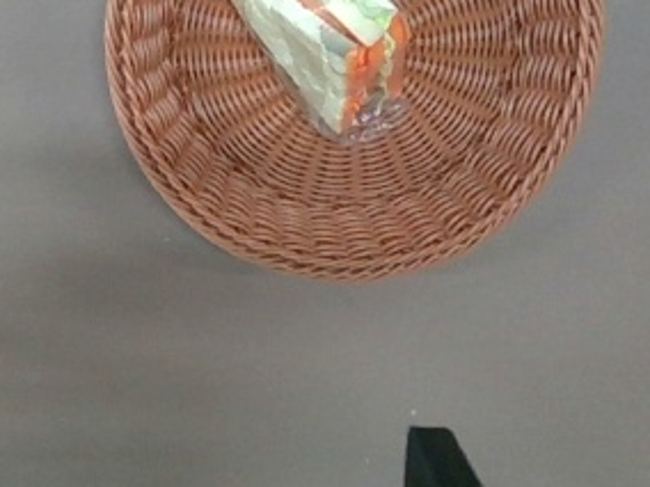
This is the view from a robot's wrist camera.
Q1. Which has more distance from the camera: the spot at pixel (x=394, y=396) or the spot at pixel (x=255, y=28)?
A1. The spot at pixel (x=394, y=396).

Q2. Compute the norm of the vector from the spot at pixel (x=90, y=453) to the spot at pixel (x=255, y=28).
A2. 33.9 cm.

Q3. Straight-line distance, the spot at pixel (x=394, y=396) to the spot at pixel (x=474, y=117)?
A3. 20.9 cm.

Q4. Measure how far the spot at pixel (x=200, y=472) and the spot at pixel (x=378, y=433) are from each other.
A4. 13.3 cm.

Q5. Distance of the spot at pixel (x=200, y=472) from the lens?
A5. 66.1 cm.

